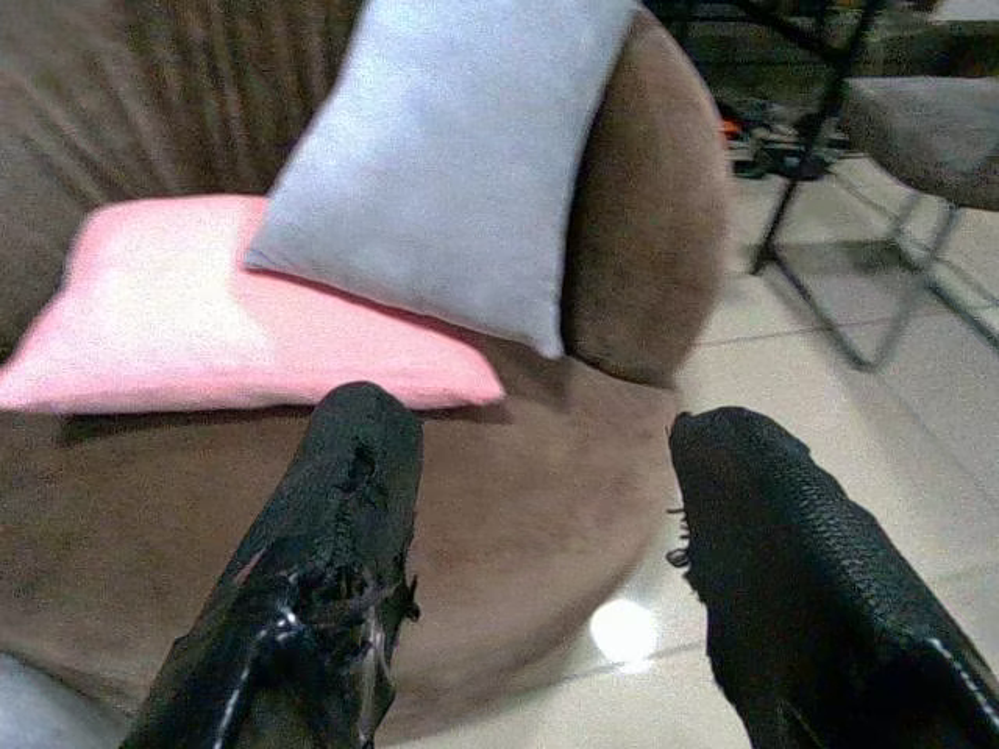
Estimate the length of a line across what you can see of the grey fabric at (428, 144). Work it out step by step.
Actual span: about 22.9 cm
Endpoints: (314, 120), (574, 175)
Span in the image = sqrt((574 - 314)^2 + (175 - 120)^2) = 266 px
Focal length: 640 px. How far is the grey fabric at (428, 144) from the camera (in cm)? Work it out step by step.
Depth = focal length * actual span / span in the image = 640 * 22.9 / 266 = 55.1 cm
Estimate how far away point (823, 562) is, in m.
0.064
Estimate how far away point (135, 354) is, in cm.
51.2
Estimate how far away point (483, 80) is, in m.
0.524
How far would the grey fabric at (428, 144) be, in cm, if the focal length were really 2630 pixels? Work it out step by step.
Depth = focal length * actual span / span in the image = 2630 * 22.9 / 266 = 226.4 cm
